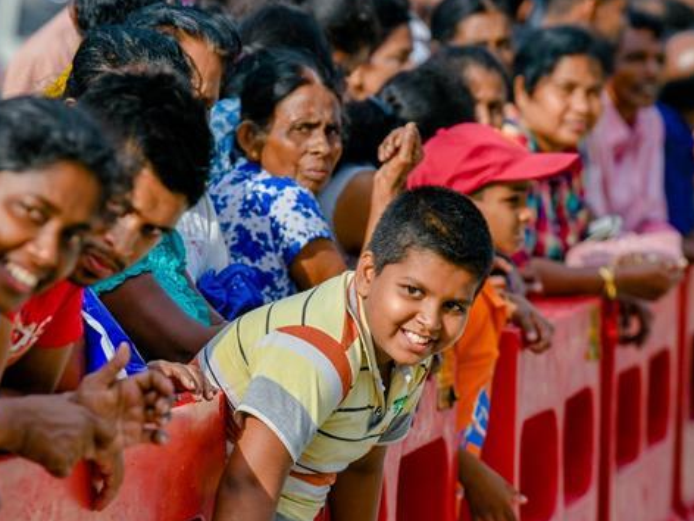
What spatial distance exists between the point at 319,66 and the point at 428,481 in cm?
105

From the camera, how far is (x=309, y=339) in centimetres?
462

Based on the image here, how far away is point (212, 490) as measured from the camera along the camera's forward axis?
4622 mm

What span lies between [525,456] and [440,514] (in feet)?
3.13

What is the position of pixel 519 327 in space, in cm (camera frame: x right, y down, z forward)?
(45, 18, 638)

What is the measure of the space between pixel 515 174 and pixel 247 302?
1.05 metres

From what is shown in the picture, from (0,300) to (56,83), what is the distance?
218 cm

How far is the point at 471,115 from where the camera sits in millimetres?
6761

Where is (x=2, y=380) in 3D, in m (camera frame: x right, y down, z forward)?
(-0.61, 0.21, 4.28)

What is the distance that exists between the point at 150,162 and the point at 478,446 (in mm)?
2111

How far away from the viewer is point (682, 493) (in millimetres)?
8195

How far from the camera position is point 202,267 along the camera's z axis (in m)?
5.53

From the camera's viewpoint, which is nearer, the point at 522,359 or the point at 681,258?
the point at 522,359

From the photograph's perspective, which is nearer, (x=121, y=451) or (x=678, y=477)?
(x=121, y=451)

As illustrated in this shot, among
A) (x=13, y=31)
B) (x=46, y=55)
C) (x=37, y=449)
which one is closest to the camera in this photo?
(x=37, y=449)

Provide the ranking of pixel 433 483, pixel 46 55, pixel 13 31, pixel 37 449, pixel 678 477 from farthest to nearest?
1. pixel 13 31
2. pixel 678 477
3. pixel 46 55
4. pixel 433 483
5. pixel 37 449

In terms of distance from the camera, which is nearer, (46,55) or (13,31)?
(46,55)

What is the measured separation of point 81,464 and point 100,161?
1.99 ft

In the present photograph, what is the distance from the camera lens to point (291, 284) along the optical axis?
5534 mm

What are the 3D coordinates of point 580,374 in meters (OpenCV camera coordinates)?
(0.68, 0.33, 7.03)

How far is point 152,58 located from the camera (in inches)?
202

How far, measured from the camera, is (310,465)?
4.72m

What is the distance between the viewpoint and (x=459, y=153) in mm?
6221
